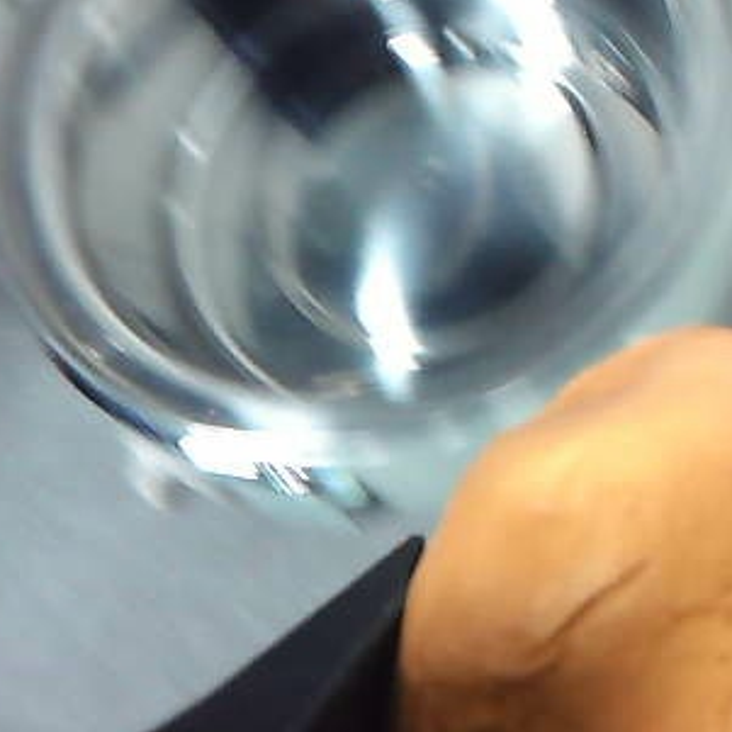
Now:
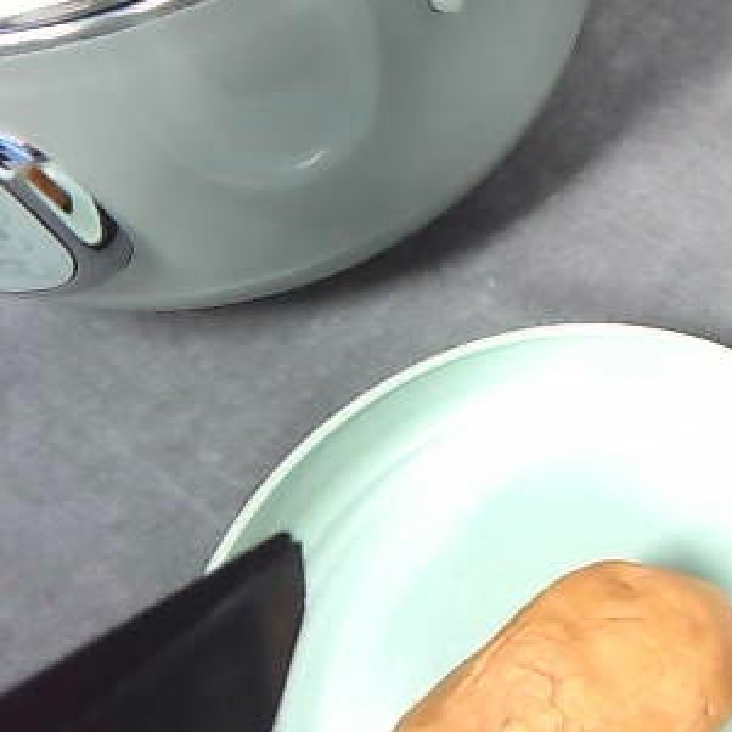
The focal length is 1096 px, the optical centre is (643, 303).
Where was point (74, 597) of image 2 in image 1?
hidden
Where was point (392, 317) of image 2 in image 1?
hidden
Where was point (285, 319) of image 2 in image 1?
hidden
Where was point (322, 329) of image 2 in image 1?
hidden
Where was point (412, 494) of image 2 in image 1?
hidden
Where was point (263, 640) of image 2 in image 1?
on the gripper
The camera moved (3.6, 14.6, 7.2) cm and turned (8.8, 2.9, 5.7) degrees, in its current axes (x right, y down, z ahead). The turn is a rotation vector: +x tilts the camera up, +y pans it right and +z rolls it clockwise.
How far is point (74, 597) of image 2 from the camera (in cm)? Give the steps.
Same point in image 1: hidden, so can't triangulate
Estimated depth: about 30.6 cm
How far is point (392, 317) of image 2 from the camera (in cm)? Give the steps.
Same point in image 1: hidden, so can't triangulate
Estimated depth: about 34.0 cm
